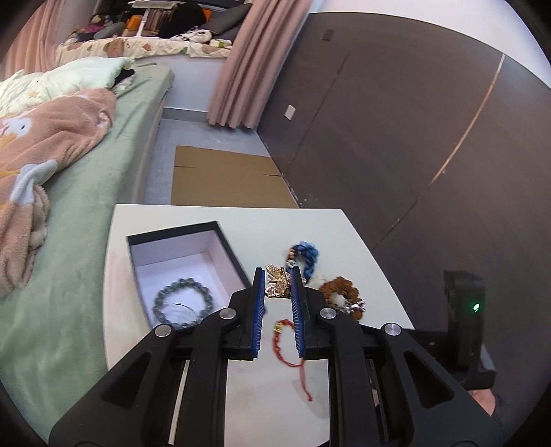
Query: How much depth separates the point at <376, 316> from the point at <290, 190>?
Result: 1008 millimetres.
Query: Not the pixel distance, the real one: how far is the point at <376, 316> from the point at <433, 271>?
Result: 438 millimetres.
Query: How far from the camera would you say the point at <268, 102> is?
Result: 1578 millimetres.
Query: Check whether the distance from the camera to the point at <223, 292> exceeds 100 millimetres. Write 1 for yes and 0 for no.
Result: 1
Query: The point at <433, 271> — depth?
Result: 544 millimetres.
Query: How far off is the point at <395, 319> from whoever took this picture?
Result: 297 millimetres.
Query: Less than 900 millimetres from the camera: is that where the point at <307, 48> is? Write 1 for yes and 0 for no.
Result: 0
